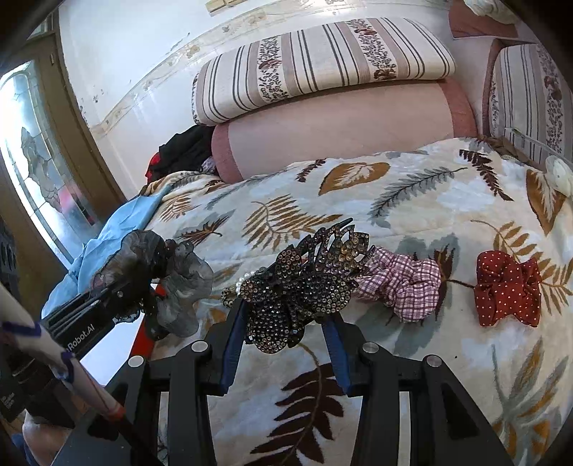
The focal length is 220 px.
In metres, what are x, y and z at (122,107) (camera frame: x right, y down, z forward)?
(-0.874, -0.765, 0.771)

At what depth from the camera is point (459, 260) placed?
18.5 centimetres

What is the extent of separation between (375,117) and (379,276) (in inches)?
18.20

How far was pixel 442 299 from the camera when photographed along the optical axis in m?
0.167

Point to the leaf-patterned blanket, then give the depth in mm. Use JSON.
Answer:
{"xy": [412, 201], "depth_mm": 283}

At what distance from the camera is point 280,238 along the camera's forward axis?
1.050ft

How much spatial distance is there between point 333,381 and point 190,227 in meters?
0.420

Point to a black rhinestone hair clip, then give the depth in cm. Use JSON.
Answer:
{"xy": [304, 283], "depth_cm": 10.9}

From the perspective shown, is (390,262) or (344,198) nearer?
(390,262)

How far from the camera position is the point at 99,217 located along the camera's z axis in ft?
3.103

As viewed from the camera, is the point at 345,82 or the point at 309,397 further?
the point at 345,82

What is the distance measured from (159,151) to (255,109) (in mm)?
570

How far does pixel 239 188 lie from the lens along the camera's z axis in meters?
0.525

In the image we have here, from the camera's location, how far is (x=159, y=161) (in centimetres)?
80.7

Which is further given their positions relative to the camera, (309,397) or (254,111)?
(254,111)

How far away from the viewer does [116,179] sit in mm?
1025

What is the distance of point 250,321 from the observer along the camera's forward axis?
0.114m

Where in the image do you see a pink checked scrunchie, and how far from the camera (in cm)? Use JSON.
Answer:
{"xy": [405, 283], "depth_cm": 16.5}

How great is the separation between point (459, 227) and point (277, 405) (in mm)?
283

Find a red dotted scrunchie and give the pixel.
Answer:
(509, 287)

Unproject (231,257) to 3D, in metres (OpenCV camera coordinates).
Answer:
(-0.076, 0.015, 0.321)
